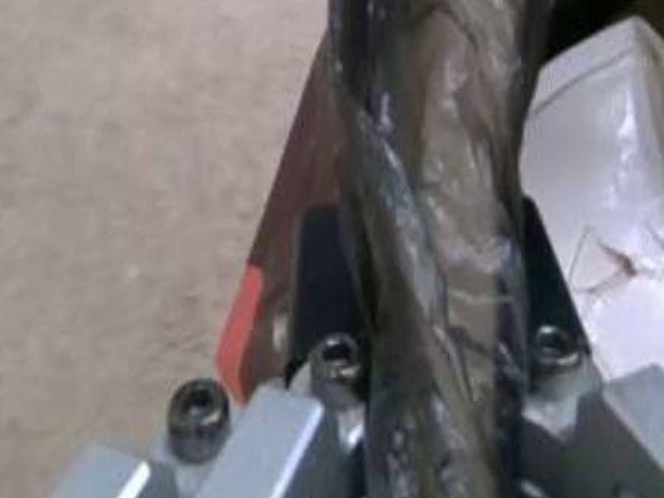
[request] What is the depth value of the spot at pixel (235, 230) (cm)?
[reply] 49.9 cm.
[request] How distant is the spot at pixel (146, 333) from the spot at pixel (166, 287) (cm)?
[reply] 2.8 cm.
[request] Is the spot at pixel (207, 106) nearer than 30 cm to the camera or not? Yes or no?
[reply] No.
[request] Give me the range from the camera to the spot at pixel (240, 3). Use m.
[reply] 0.612 m.
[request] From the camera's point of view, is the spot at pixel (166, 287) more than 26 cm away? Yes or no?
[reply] Yes.
